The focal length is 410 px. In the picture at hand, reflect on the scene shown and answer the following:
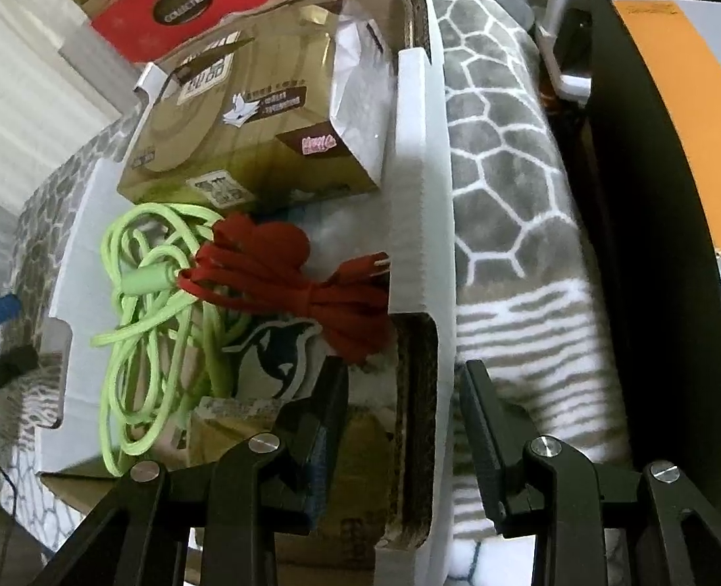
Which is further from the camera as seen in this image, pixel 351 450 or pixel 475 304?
pixel 475 304

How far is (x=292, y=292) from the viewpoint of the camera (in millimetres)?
144

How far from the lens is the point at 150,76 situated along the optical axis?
0.202m

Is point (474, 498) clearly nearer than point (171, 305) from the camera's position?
Yes

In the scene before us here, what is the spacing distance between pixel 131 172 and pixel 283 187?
0.272 feet

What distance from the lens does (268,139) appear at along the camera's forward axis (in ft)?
0.451

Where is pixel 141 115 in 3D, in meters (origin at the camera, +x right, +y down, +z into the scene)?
(-0.141, -0.107, 0.210)

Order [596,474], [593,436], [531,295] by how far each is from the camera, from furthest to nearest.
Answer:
[531,295] > [593,436] > [596,474]

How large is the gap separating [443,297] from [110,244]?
158 millimetres

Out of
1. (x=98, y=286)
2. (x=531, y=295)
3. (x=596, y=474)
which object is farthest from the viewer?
(x=98, y=286)

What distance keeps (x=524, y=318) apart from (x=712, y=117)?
10.1 cm

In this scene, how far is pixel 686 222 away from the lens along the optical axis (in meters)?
0.088

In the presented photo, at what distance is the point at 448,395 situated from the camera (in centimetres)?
11.2

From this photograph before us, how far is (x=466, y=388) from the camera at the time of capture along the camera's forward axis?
104 millimetres

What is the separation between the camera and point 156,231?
7.18 inches

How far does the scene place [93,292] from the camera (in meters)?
0.176

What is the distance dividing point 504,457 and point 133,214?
0.588 feet

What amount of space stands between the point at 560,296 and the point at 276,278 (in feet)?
0.340

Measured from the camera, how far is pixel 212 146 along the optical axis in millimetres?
147

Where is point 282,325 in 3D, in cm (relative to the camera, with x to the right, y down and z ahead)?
(-3.2, 1.4, 16.5)

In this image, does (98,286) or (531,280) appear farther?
(98,286)

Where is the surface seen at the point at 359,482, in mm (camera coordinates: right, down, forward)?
(-1, 58, 115)

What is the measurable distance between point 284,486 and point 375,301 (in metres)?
0.074
